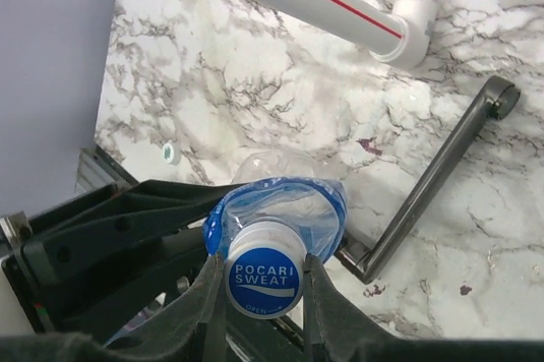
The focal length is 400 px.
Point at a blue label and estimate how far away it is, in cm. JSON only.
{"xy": [262, 278], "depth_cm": 13.4}
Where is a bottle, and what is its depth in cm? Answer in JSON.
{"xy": [275, 220], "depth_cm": 16.0}
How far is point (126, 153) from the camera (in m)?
0.649
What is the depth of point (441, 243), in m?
0.328
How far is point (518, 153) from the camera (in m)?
0.286
